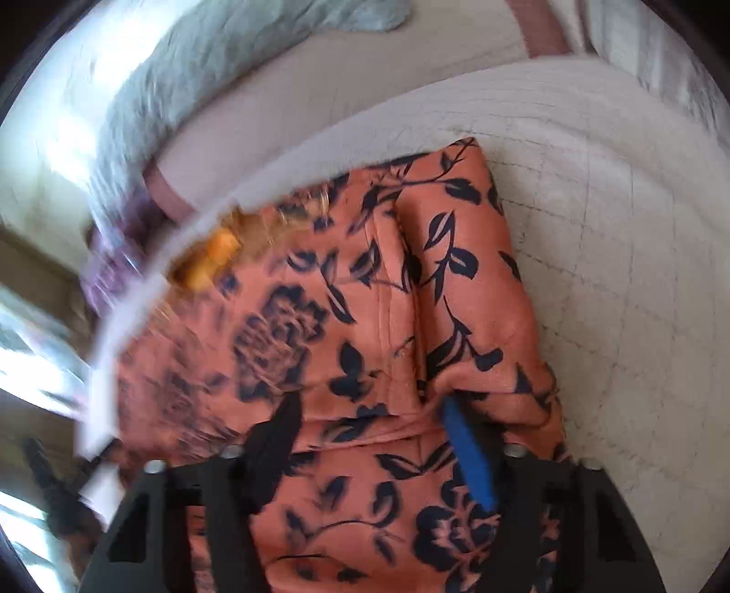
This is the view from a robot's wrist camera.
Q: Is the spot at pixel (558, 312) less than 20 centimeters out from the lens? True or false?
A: true
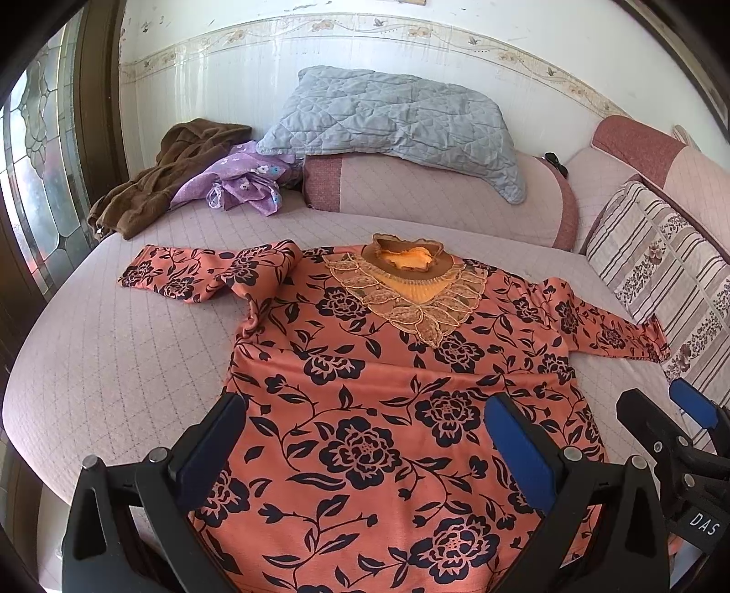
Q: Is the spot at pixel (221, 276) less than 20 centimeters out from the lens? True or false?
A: false
